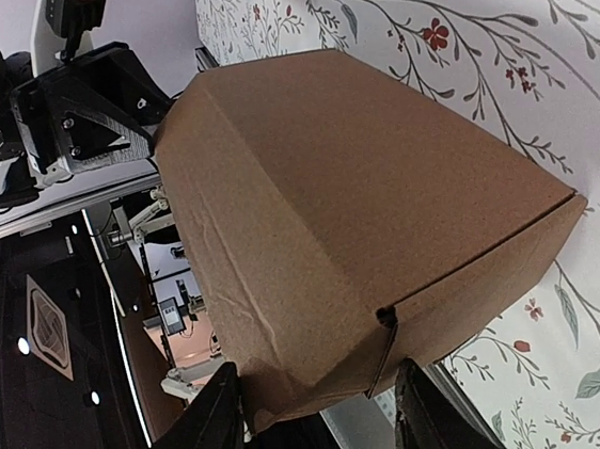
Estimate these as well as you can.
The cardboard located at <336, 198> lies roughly 5.1 cm from the fingertips.
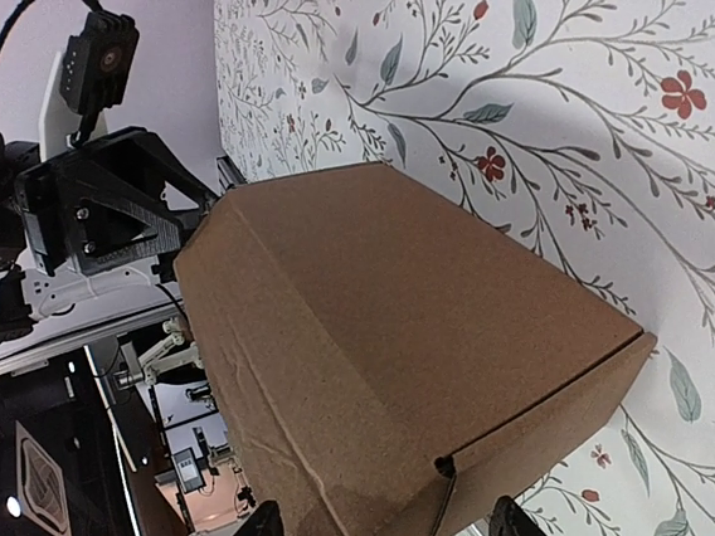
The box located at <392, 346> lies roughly 4.7 cm from the fingertips.
